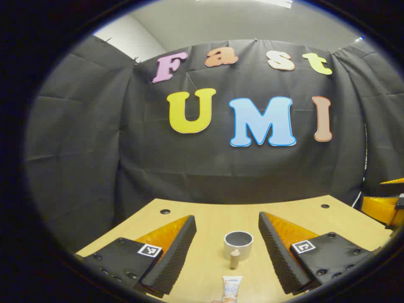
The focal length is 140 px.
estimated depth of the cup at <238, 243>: 30.4cm
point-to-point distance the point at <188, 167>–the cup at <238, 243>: 58.8cm
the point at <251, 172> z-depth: 72.8cm
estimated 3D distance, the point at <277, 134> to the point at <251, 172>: 30.1cm
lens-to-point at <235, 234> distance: 33.1cm
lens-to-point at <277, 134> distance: 67.5cm
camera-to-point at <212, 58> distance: 76.9cm
